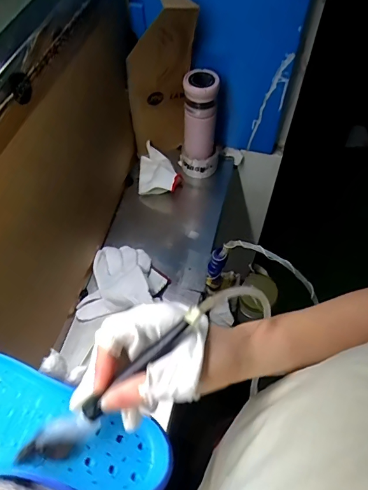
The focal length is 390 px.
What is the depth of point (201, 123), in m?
0.805
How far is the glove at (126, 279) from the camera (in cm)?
73.0
